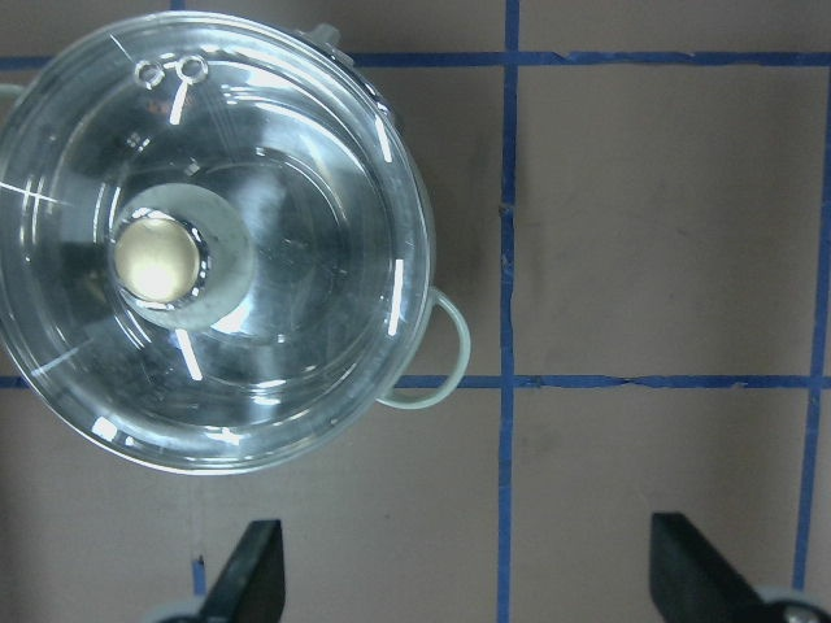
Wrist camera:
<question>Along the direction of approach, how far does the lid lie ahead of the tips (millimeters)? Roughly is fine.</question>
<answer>127</answer>
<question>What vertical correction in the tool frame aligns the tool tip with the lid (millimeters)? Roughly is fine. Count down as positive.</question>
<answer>-81</answer>
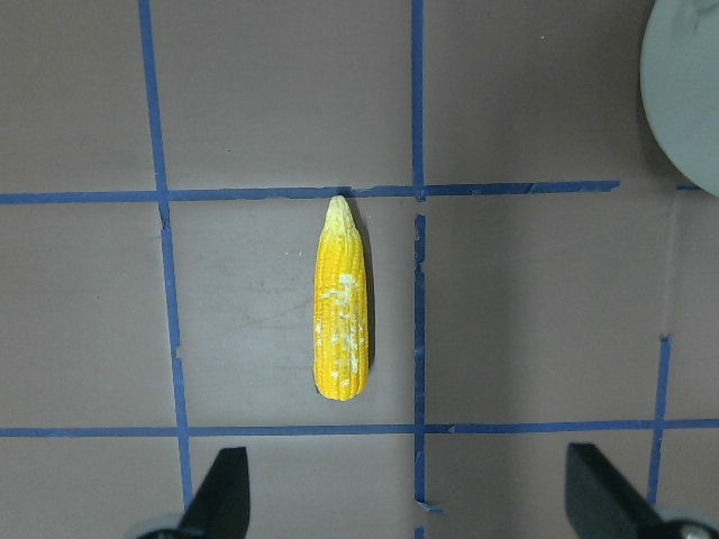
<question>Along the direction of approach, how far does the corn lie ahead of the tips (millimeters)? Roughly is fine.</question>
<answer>298</answer>
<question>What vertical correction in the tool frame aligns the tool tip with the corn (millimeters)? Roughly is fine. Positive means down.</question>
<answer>-17</answer>
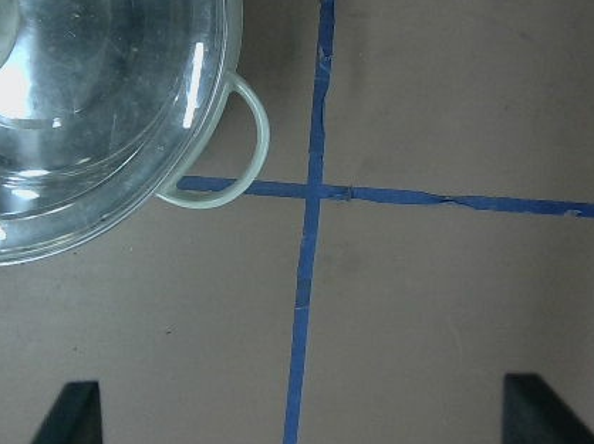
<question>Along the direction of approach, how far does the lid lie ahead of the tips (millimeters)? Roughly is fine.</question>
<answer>120</answer>
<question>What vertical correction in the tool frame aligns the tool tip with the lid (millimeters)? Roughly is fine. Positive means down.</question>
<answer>-98</answer>
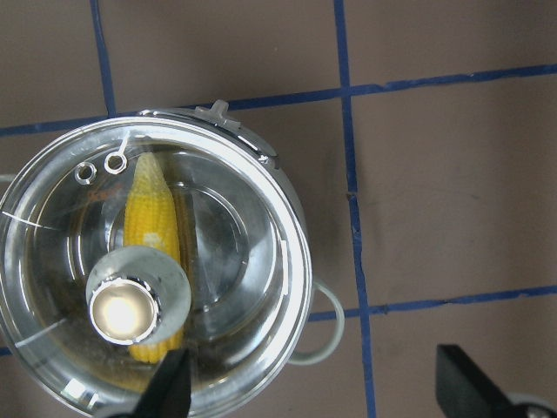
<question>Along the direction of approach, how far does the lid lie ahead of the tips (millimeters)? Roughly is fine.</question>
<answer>206</answer>
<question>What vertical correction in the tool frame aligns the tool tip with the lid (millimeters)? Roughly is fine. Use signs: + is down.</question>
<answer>-44</answer>
